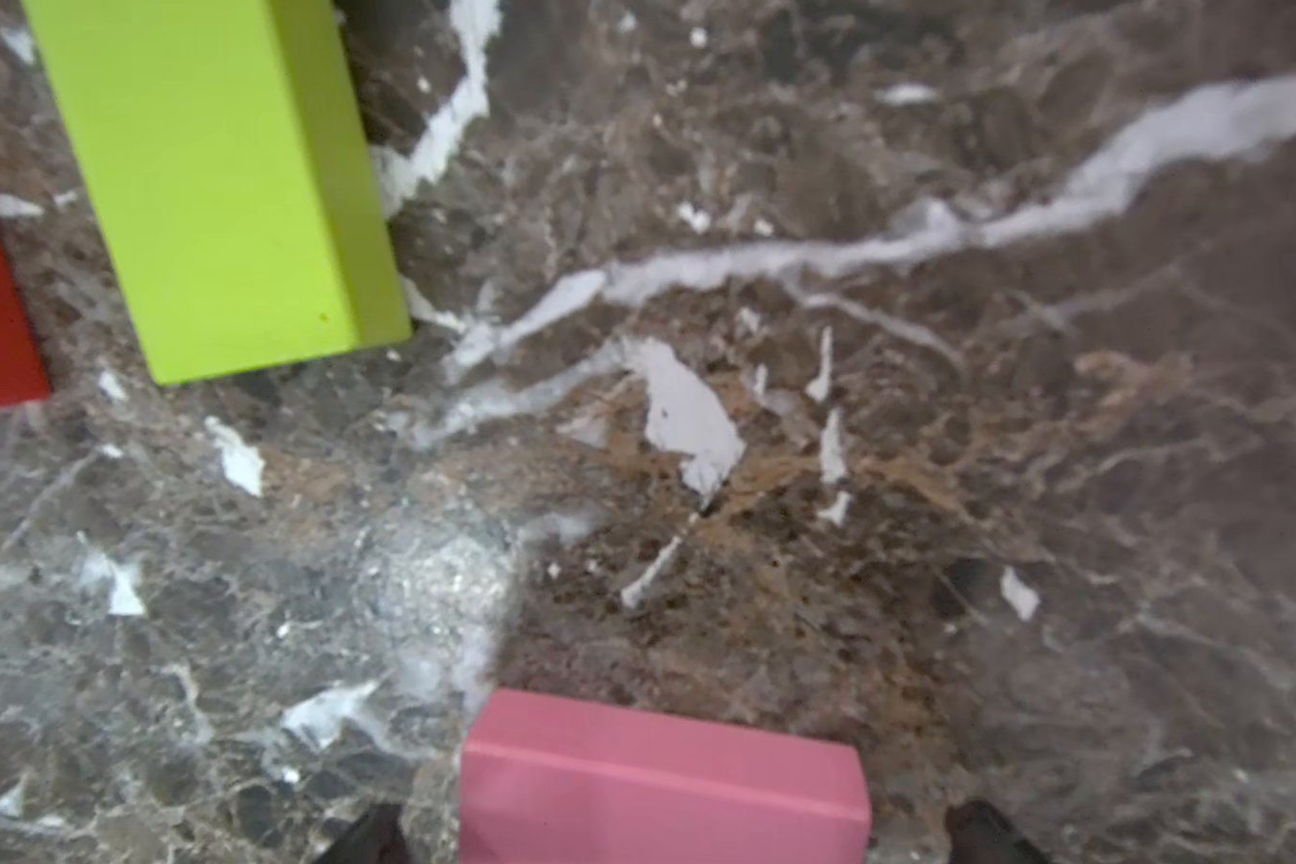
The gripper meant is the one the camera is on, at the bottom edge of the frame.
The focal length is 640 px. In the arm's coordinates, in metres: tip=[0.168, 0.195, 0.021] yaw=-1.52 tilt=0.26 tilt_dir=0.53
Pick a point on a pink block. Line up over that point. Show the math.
Pink block: at (652, 826)
Where the gripper would land: (678, 843)
Offset right in the picture ≈ -0.003 m
Offset up in the picture ≈ 0.005 m
Picture right, in the arm's axes = (cos(yaw), sin(yaw)) = (cos(-1.52), sin(-1.52)) = (0.051, -0.999)
Picture up, in the arm's axes = (-sin(yaw), cos(yaw)) = (0.999, 0.051)
Move = offset right × picture right + offset up × picture up = -0.003 × (0.051, -0.999) + 0.005 × (0.999, 0.051) = (0.005, 0.003) m
Goal = tip + move = (0.168, 0.195) + (0.005, 0.003) = (0.173, 0.198) m
Distance to move = √(0.005² + 0.003²) = 0.006 m
Lined up already (within 0.02 m)? 0.006 < 0.02, so yes
